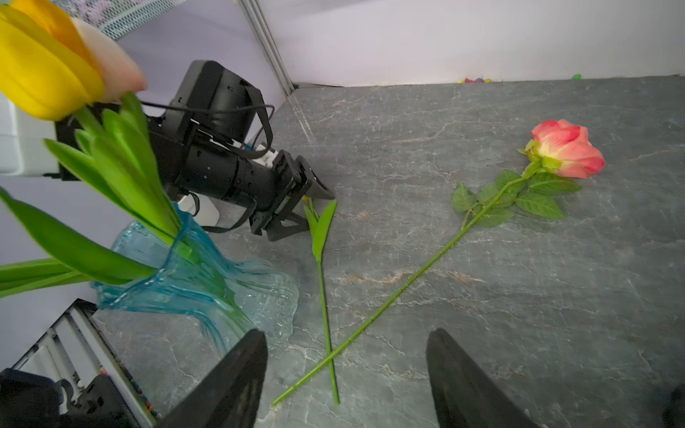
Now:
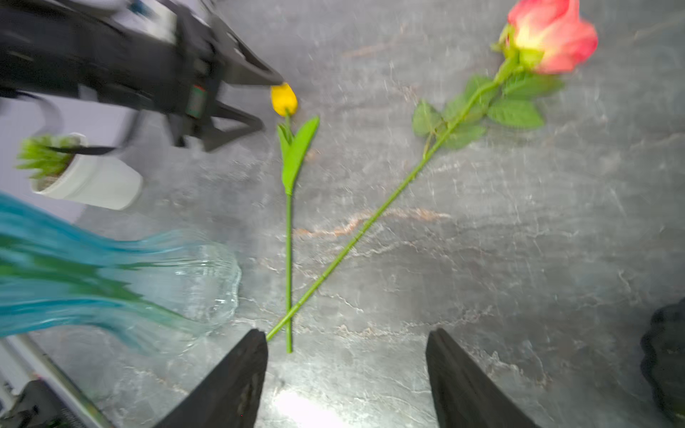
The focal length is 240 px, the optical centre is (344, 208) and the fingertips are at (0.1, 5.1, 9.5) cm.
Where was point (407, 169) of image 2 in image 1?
[447, 237]
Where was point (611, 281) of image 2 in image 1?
[633, 359]
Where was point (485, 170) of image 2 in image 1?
[514, 247]
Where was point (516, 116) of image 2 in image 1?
[540, 207]
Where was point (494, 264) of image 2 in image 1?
[524, 329]
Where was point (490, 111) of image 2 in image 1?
[518, 200]
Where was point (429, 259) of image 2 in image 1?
[465, 316]
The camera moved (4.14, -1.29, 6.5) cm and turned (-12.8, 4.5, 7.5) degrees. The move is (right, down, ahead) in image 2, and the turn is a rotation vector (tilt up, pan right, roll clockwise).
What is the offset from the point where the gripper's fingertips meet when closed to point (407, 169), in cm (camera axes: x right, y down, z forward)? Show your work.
Same point in image 1: (447, 237)
Lens distortion: small
Corrected for the turn = (447, 237) rotated by (12.8, -4.5, -7.5) degrees = (425, 171)
Disparity in x = 425 - 407 = 18 px
Pixels from centre = 425 - 344 = 81 px
Depth = (focal length · move right - pixels from centre · move ahead) / disparity = (240 · 4.14 - 81 · 6.5) / 18 = (993.6 - 526.5) / 18 = 467.1 / 18 = 26.0 cm
Right of the camera ≈ 6.9 cm
Down from the camera ≈ -3.9 cm
Offset = (right, down, depth) - fingertips = (6.9, -3.9, 26.0) - (0.1, 5.1, 9.5) = (6.8, -9.0, 16.5) cm
Between the fingers? no
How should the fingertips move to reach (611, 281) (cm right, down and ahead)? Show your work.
Same point in image 1: (633, 359)
Lens distortion: small
Corrected for the turn = (633, 359) rotated by (12.8, -4.5, -7.5) degrees = (581, 254)
Disparity in x = 581 - 611 = -30 px
Pixels from centre = 581 - 344 = 237 px
Depth = (focal length · move right - pixels from centre · move ahead) / disparity = (240 · 4.14 - 237 · 6.5) / (-30) = (993.6 - 1540.5) / (-30) = -546.9 / (-30) = 18.2 cm
Right of the camera ≈ 20.3 cm
Down from the camera ≈ 5.2 cm
Offset = (right, down, depth) - fingertips = (20.3, 5.2, 18.2) - (0.1, 5.1, 9.5) = (20.2, 0.1, 8.7) cm
Between the fingers? no
